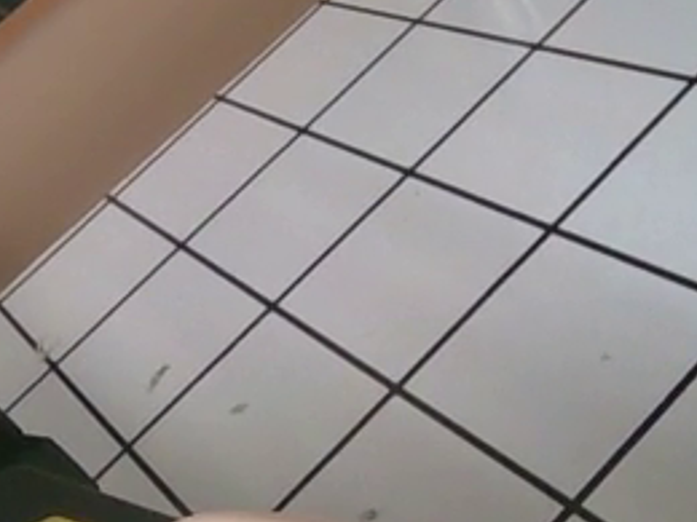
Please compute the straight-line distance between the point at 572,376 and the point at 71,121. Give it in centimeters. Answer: 44.6 cm.
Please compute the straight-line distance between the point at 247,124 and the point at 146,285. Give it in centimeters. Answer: 13.3 cm.
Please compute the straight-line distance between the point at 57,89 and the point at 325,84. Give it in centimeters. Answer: 20.1 cm.
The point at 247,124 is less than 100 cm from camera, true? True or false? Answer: True.
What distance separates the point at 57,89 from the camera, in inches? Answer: 28.5 in.
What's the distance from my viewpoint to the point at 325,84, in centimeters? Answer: 65.5 cm.
